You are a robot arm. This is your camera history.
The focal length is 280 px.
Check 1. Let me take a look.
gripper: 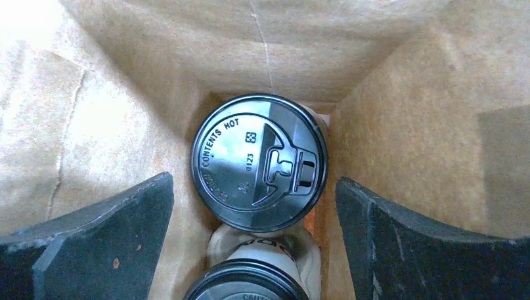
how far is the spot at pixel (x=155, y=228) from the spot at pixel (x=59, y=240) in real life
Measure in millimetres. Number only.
57

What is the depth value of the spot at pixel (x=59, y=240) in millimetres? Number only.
68

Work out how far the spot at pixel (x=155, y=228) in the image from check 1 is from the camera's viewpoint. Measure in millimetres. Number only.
124

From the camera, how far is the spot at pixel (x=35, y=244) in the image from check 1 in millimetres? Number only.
61

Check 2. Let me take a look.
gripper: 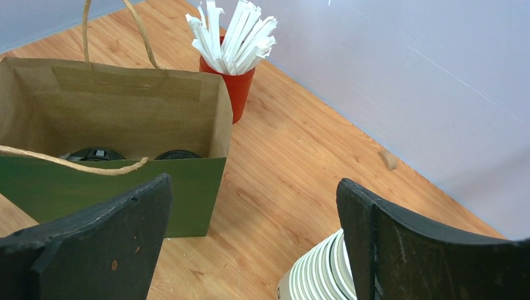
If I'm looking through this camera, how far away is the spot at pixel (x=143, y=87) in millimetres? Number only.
325

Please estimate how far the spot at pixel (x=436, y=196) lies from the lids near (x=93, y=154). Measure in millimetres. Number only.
715

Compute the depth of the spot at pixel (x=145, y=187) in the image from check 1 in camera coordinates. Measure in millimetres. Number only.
119

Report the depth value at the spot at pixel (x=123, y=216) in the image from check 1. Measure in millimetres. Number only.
98

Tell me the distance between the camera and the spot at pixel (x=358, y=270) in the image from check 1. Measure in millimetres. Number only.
113

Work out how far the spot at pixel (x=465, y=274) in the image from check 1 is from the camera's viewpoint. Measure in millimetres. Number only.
53

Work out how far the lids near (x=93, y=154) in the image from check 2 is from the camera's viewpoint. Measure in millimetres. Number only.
374

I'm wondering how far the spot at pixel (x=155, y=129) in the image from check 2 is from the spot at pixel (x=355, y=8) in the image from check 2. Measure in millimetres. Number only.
448

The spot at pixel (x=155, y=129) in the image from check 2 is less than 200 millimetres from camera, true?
no

